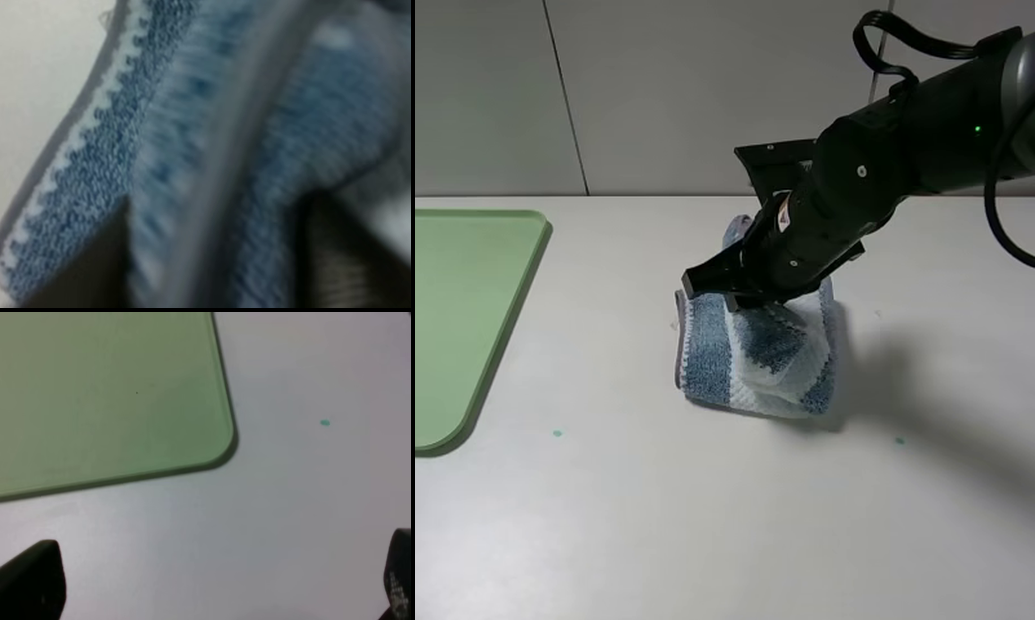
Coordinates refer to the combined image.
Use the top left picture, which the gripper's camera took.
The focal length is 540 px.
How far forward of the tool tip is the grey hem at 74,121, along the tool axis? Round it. I'd say 7 centimetres.
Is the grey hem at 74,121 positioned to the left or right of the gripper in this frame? The grey hem at 74,121? left.
